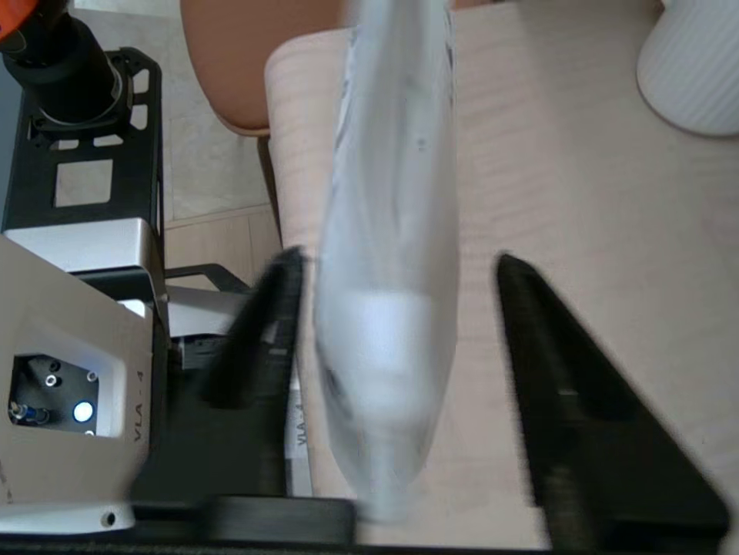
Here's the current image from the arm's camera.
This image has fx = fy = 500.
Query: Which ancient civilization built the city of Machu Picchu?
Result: Machu Picchu was built by the Inca.
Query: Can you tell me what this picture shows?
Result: A robot gripper's two black fingers are spread on either side of a blurry, long whitish object above a pale tabletop, with other robot equipment on the left and part of a white ribbed container at the top right.
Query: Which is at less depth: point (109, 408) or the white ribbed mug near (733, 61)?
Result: the white ribbed mug near (733, 61)
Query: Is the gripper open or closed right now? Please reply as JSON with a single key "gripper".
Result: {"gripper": "open"}
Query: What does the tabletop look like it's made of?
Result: It looks like pale wood or a wood-effect laminate.
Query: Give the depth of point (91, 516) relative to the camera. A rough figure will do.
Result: 36 centimeters
